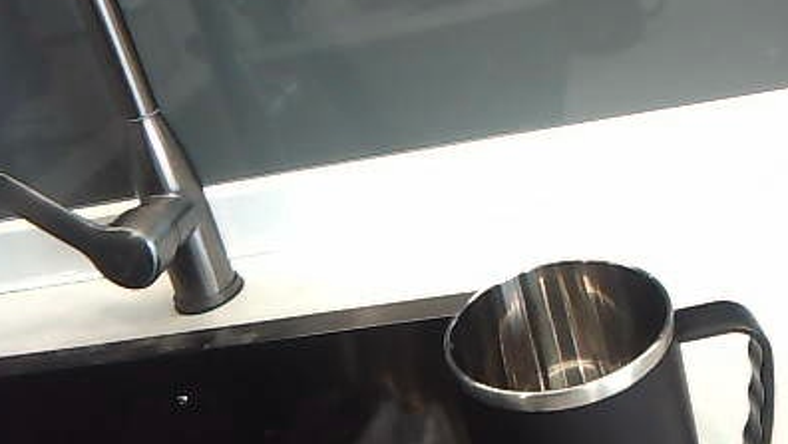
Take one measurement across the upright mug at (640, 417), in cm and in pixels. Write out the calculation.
Real span ~ 11.8 cm
Endpoints: (466, 417), (773, 417)
Apparent span = 773 - 466 = 307 px
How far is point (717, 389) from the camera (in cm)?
43.6
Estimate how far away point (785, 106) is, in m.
0.62
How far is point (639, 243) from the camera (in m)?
0.58
